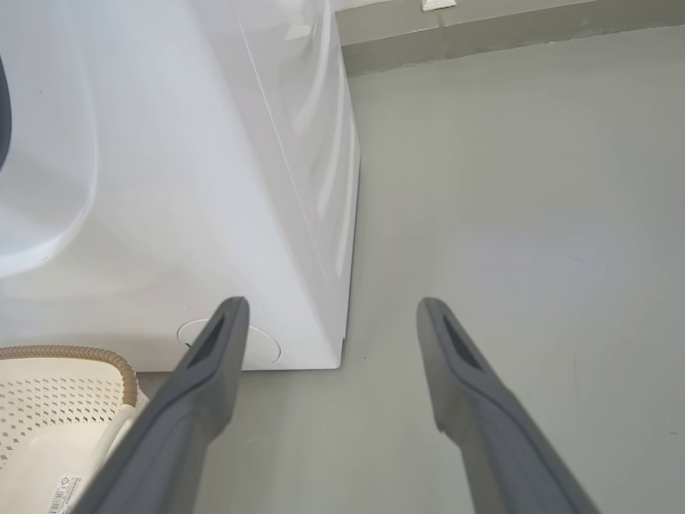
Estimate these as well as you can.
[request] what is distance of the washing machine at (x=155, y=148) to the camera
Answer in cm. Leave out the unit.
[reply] 23.7
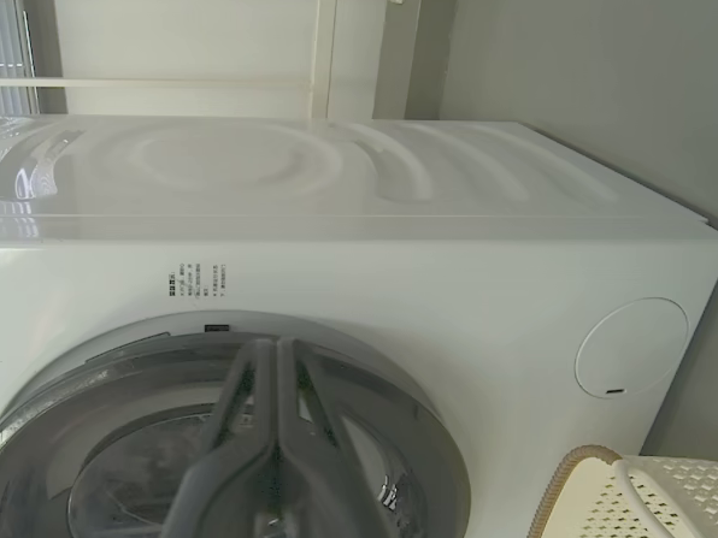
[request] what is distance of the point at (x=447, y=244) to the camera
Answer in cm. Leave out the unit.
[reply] 45.0
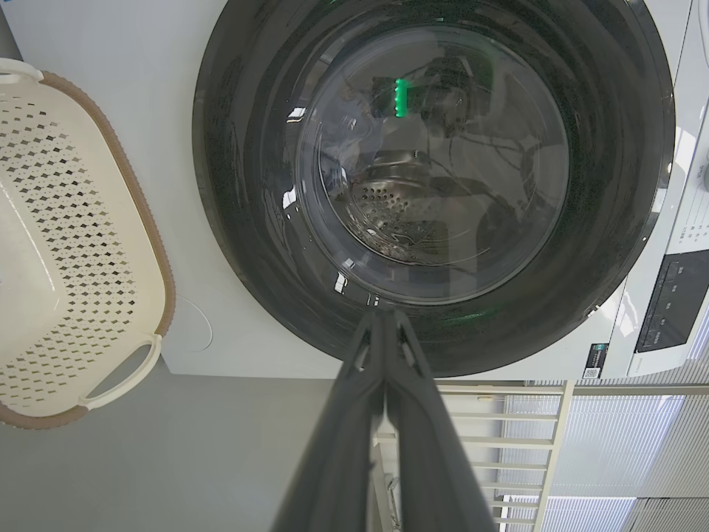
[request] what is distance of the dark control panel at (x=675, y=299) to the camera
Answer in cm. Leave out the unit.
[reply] 36.6
